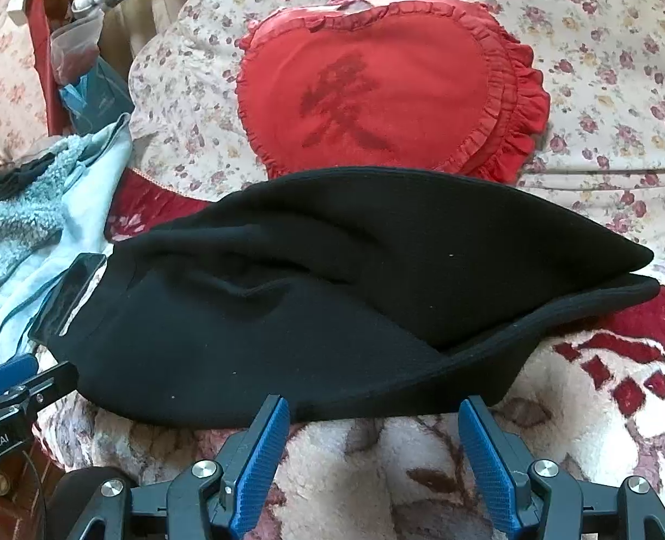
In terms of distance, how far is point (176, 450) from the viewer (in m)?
0.19

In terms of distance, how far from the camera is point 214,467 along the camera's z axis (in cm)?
7.3

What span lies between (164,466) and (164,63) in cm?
86.3

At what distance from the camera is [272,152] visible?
457mm

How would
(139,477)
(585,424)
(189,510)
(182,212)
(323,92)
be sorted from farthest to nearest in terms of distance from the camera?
(182,212) > (323,92) > (139,477) > (585,424) > (189,510)

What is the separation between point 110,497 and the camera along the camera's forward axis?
0.06m

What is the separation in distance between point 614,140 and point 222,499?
1.754 feet

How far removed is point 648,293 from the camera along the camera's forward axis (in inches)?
5.73

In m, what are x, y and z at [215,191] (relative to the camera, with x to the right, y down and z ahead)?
(-0.212, -0.147, 0.576)

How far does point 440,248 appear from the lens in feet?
0.54

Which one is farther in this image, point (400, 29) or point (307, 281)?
point (400, 29)

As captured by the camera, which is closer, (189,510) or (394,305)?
(189,510)

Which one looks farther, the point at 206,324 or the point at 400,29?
the point at 400,29

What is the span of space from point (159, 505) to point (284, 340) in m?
0.14

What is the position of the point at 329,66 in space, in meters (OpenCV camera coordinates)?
(-0.010, -0.251, 0.357)

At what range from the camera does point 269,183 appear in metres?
0.24

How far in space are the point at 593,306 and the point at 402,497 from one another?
0.15m

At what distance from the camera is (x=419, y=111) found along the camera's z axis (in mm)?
343

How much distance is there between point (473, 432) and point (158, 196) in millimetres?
581

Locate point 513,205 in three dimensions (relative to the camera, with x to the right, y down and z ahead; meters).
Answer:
(0.087, -0.034, 0.145)

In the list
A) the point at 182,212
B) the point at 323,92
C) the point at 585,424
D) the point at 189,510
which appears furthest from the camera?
the point at 182,212

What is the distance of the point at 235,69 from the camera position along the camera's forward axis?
587 millimetres

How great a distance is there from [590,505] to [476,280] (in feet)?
0.41
